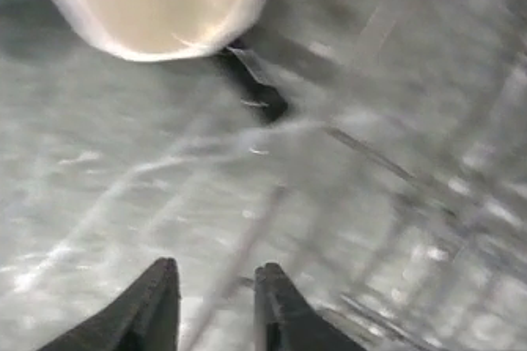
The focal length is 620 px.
Does the end effector need a leftward or rightward shift to align with the dish rack @ (488, 233)? Answer in a sentence. -> To center on the dish rack @ (488, 233), the arm must translate right.
What's the approach distance from the fingertips to the dish rack @ (488, 233)? Answer in a sentence. -> In the gripper's forward direction, the gap from the tips to the dish rack @ (488, 233) measures 114 mm.
